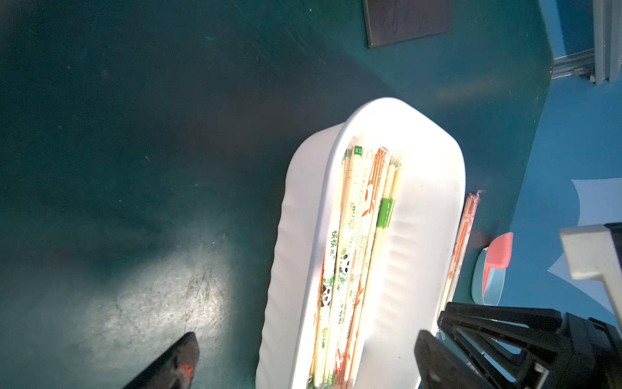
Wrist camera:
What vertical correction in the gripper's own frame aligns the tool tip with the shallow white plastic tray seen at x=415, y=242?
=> Down 1.8 inches
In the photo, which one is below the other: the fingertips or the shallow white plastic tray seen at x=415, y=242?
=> The fingertips
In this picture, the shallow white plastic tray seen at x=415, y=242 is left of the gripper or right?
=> Right
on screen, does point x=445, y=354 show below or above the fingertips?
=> Below
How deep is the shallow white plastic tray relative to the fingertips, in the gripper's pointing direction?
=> 4.8 inches
